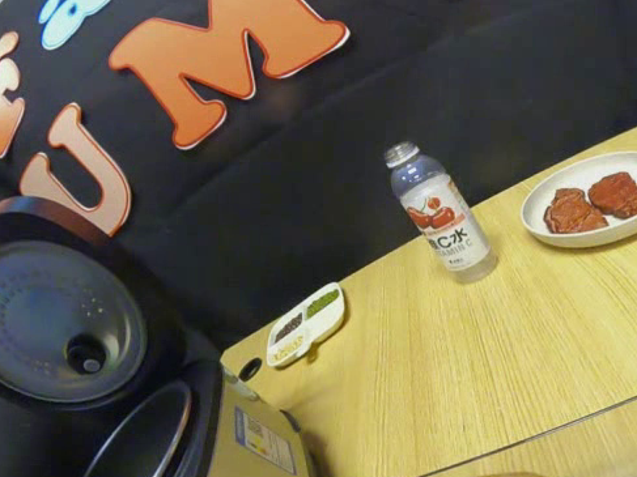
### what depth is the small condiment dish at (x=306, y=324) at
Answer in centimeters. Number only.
63.1

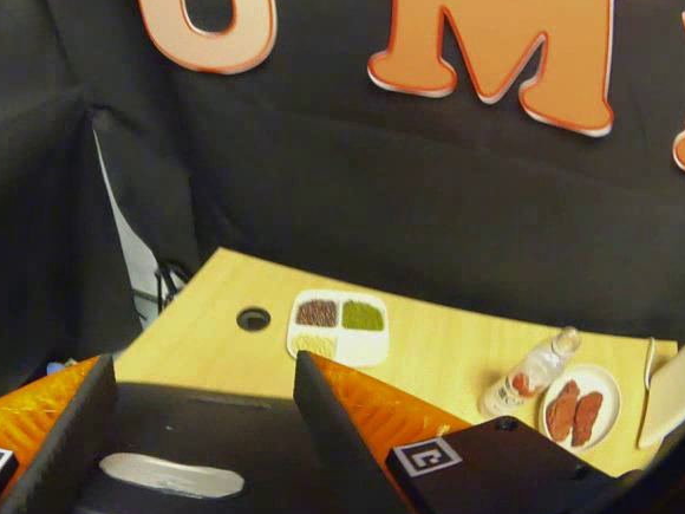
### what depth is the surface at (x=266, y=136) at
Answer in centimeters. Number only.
60.6

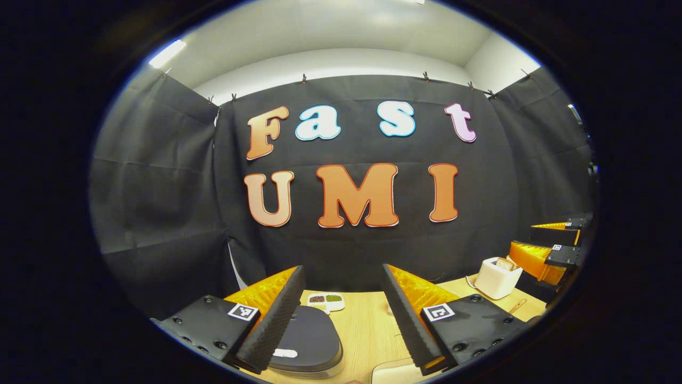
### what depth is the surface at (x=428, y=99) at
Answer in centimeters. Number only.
74.8

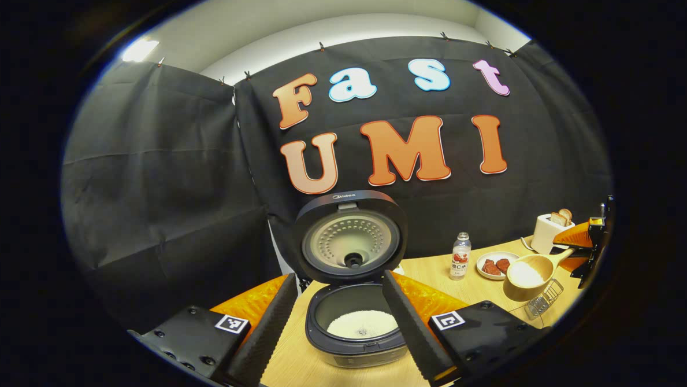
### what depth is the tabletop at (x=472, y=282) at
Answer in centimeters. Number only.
47.1

